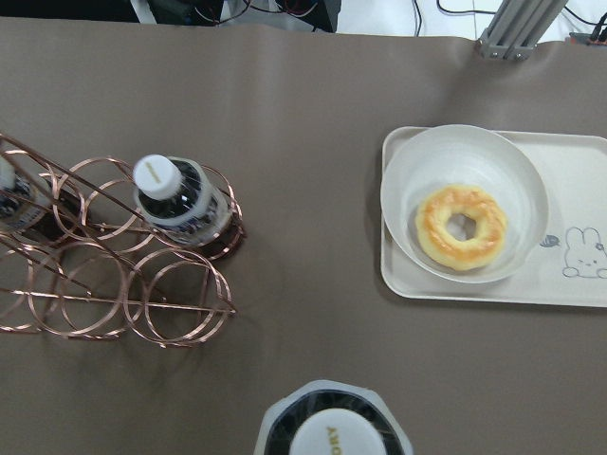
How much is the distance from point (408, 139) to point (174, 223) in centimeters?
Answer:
around 33.5 centimeters
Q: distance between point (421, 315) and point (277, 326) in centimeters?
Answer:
around 16.5 centimeters
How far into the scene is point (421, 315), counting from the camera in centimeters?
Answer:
around 50.5 centimeters
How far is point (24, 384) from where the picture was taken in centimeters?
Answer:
around 47.7 centimeters
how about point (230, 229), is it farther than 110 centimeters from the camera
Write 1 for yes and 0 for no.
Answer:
0
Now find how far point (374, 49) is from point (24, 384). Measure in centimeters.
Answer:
around 59.3 centimeters
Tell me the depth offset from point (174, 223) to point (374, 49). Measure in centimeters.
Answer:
around 25.6 centimeters
